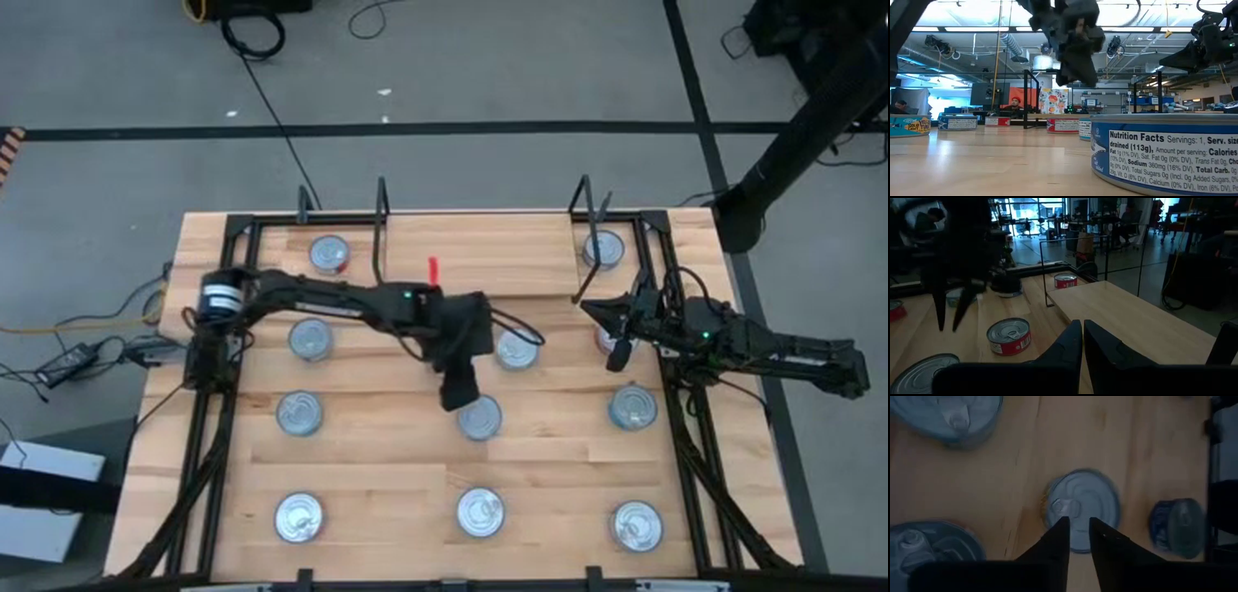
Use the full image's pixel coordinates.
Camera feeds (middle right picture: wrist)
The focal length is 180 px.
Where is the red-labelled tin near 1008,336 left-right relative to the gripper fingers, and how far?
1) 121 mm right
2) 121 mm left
2) 121 mm left
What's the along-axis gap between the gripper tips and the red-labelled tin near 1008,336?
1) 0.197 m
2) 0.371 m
1) 0.197 m
